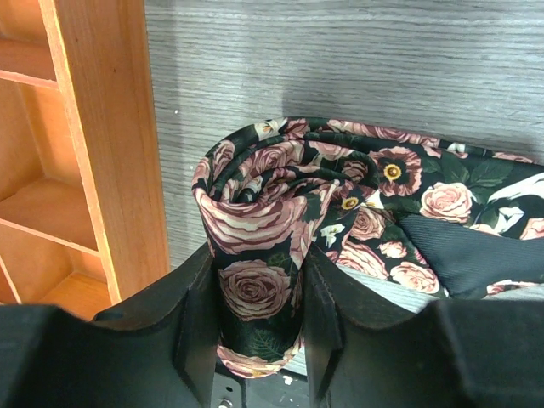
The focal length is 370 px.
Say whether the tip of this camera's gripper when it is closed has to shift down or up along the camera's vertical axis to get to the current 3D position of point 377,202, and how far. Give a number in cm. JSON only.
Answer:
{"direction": "up", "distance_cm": 1.9}

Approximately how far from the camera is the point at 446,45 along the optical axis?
0.131 meters

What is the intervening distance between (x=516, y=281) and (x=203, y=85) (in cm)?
16.2

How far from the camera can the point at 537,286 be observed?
165 millimetres

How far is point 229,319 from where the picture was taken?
11.8 centimetres

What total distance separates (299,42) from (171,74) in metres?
0.064

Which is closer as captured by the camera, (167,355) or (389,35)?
(167,355)

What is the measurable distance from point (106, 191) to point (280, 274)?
9.9cm

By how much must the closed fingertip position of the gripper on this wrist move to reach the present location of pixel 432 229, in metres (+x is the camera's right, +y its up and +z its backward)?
(0.073, 0.008, -0.007)

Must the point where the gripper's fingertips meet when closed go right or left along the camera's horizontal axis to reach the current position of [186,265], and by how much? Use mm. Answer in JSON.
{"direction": "left", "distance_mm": 22}

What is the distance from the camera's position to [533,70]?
12.6 cm

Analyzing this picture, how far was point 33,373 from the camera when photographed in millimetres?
34

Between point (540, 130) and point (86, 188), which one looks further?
point (86, 188)

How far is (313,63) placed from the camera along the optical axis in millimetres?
149

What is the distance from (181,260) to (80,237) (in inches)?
2.63

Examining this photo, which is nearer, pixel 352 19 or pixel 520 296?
pixel 352 19

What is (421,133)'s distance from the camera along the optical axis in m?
0.149

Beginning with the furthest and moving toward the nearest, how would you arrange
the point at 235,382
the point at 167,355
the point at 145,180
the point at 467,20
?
the point at 235,382 → the point at 145,180 → the point at 467,20 → the point at 167,355

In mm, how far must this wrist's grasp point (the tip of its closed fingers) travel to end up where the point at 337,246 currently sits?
32

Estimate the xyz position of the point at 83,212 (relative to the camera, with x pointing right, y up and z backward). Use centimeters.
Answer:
(-10.7, -0.5, -20.5)

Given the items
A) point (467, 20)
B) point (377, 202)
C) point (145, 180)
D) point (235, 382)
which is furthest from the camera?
point (235, 382)

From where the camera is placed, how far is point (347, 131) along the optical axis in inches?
5.87

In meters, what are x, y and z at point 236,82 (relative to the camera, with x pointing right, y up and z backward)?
(-0.016, 0.054, -0.163)

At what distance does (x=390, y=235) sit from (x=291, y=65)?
0.278 feet

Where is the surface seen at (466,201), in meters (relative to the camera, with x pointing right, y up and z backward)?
(0.074, 0.001, -0.141)

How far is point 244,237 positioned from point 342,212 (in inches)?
1.93

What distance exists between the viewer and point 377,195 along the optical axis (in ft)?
0.497
